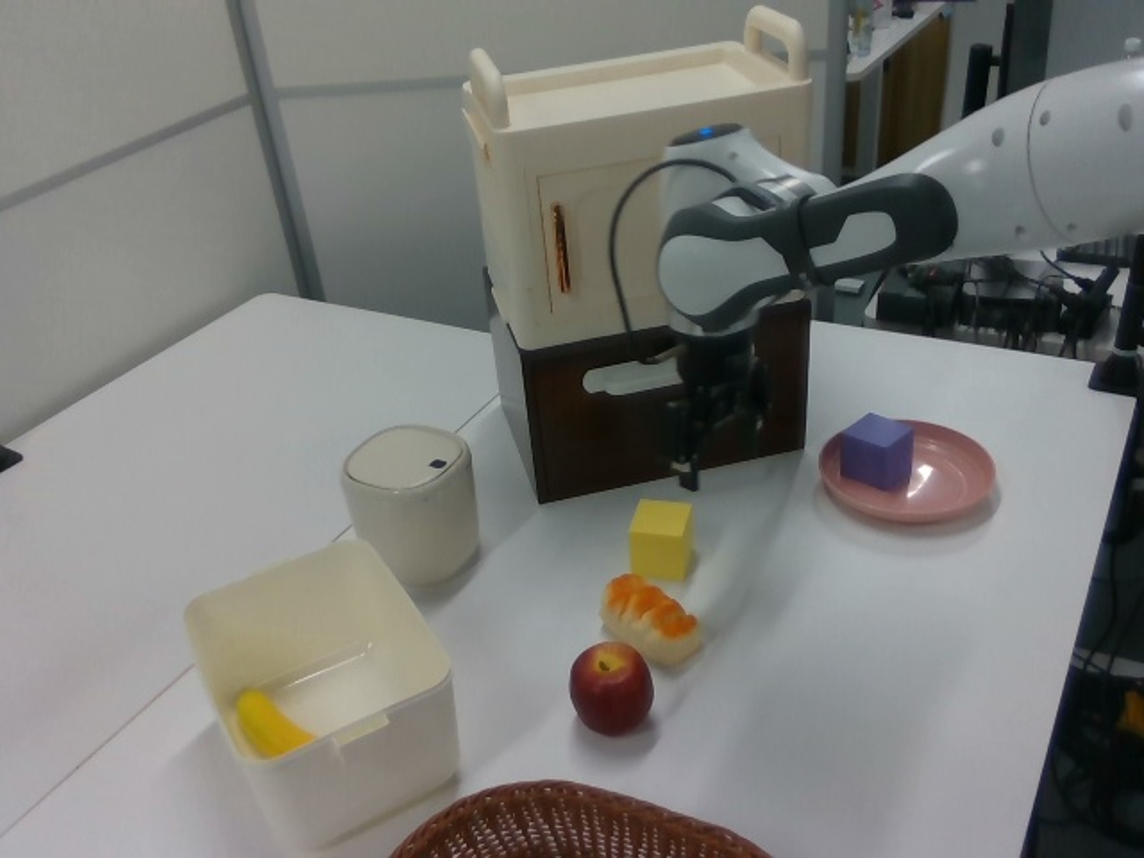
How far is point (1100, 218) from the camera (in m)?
0.677
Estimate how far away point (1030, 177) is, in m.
0.688
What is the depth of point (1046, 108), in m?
0.681
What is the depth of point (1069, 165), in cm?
66.7
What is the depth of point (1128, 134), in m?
0.639
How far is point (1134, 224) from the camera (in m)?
0.675
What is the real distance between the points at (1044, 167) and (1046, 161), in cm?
0.3
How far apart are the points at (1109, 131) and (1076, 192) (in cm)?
4.0
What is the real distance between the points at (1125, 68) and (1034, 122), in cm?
5.7
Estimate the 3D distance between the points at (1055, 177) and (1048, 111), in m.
0.042
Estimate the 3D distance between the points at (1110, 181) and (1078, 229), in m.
0.045
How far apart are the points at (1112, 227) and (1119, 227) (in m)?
0.004
